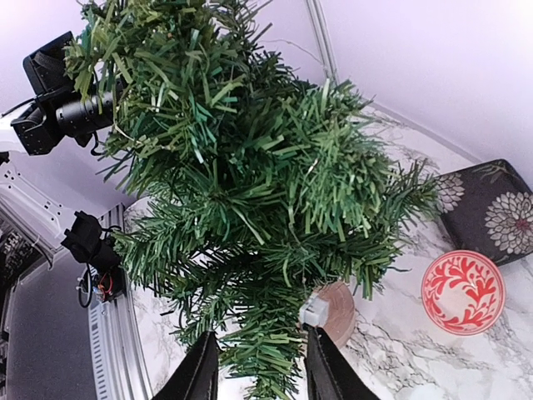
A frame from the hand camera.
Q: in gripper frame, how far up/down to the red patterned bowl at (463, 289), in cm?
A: 15.9cm down
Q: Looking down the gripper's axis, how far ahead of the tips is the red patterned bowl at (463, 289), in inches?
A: 6.3in
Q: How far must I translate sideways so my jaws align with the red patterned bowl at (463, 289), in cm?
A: 27.6cm right
